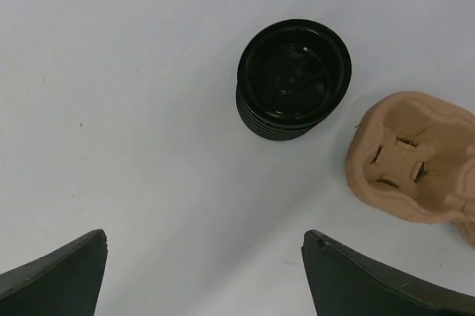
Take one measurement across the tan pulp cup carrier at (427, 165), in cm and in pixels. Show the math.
Physical size ≈ 10.6 cm
Opposite edges: (405, 219), (453, 105)
Size in pixels = √((453 − 405)² + (219 − 105)²) = 124 px
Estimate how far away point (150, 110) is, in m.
0.37
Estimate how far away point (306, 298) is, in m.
0.35
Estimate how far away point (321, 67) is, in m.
0.28
